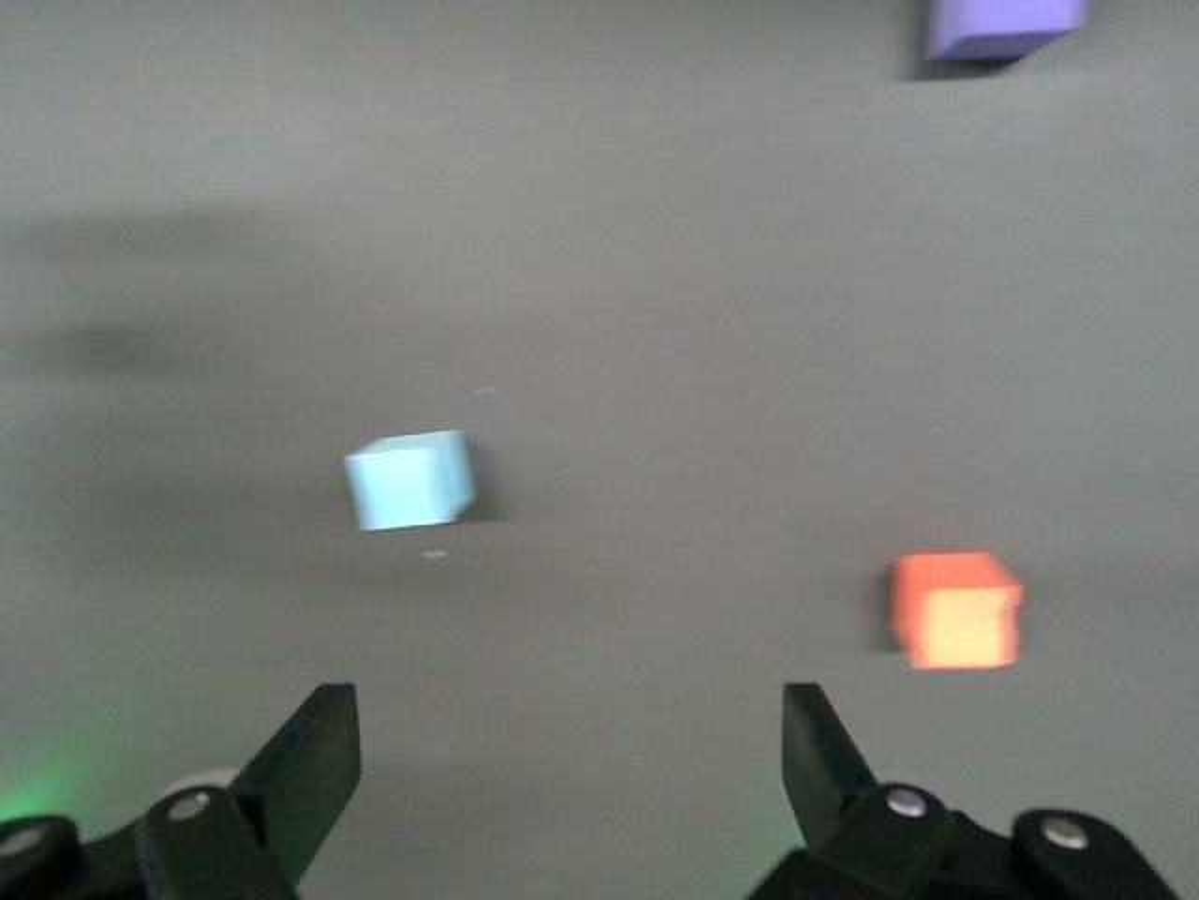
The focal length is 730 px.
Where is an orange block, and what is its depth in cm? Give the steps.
Position in the image: (960, 610)
Opposite edges: (957, 554), (957, 670)
Span in the image = 670 - 554 = 116 px
Physical span ≈ 8.6 cm
Distance = focal length * physical span / span in the image = 730 * 8.6 / 116 = 54.1 cm
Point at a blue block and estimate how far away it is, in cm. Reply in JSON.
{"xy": [411, 480], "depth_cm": 53.4}
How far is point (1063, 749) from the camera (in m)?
0.593
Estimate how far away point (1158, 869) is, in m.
0.612
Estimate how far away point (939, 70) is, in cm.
47.4
